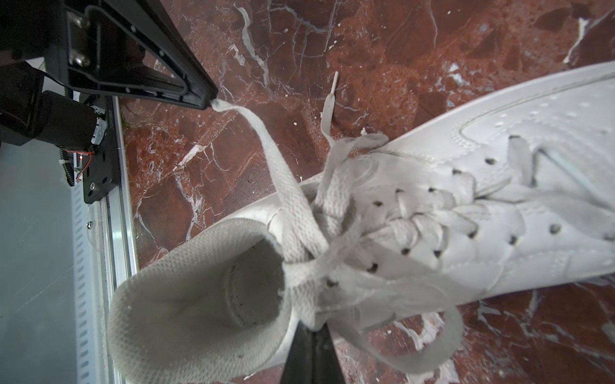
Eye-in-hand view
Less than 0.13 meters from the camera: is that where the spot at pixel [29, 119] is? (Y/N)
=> N
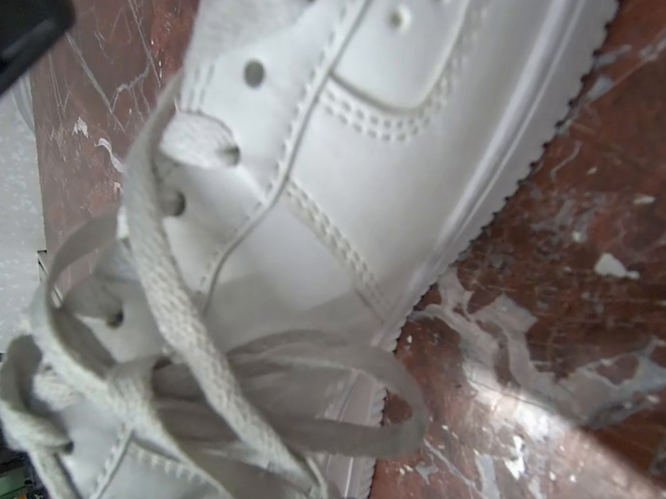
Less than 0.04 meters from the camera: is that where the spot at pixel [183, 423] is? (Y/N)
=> N
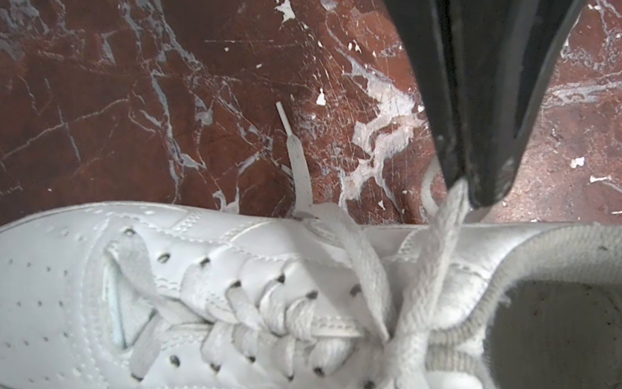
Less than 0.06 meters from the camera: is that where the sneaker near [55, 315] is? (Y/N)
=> N
